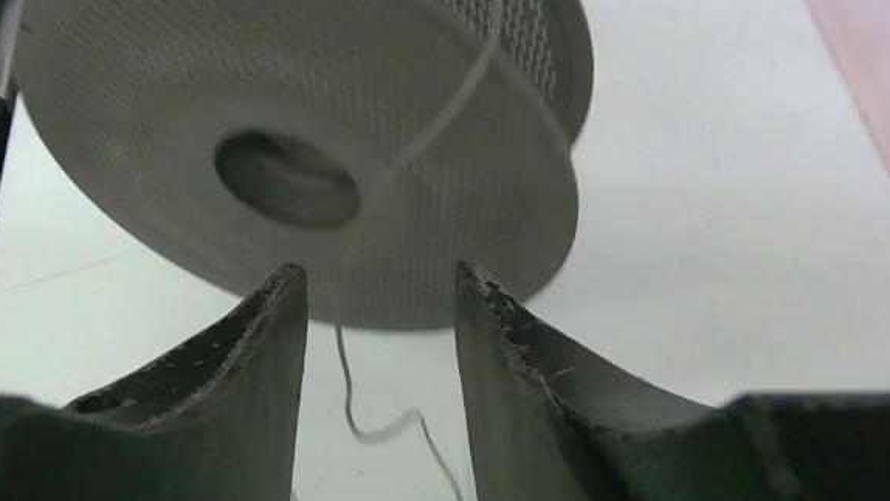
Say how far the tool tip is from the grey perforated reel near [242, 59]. 0.080 m
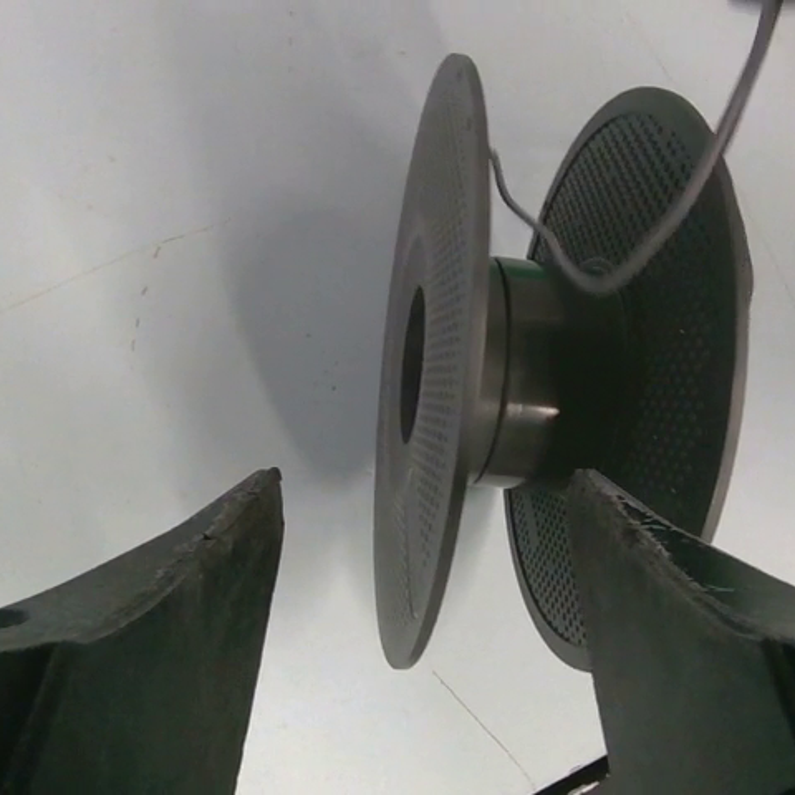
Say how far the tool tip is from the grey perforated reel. 0.079 m
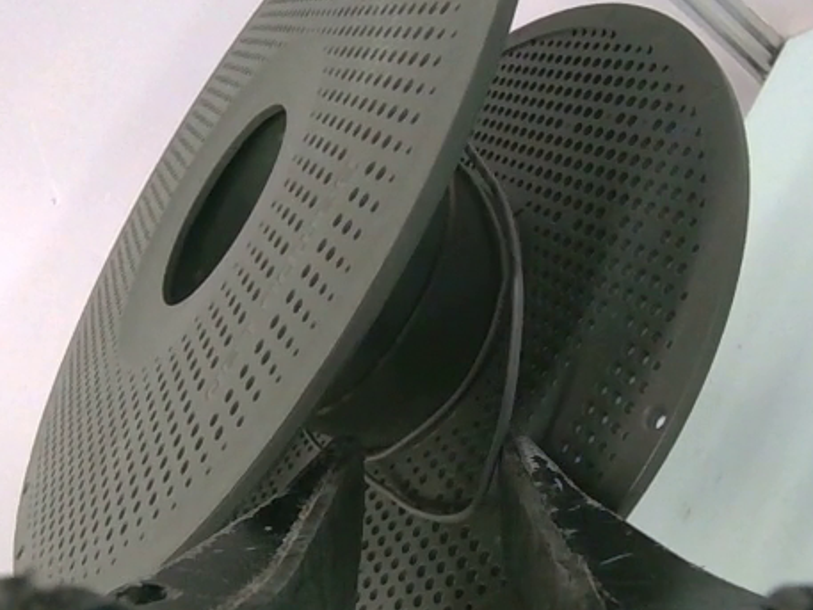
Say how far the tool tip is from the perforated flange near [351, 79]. 0.073 m
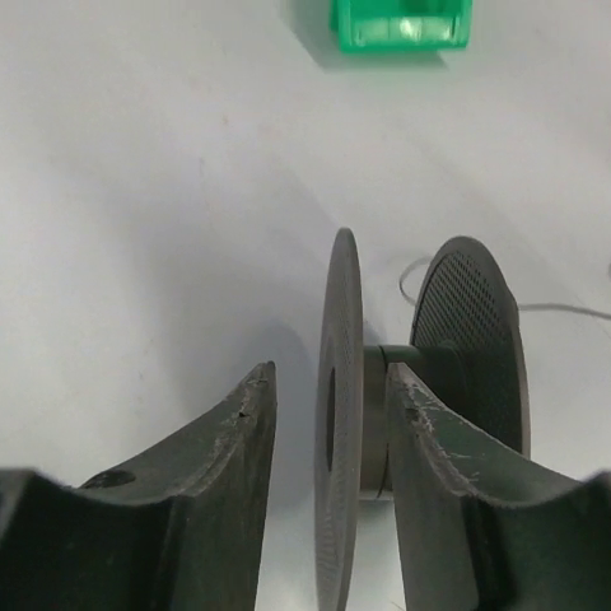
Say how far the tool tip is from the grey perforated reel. 0.112 m
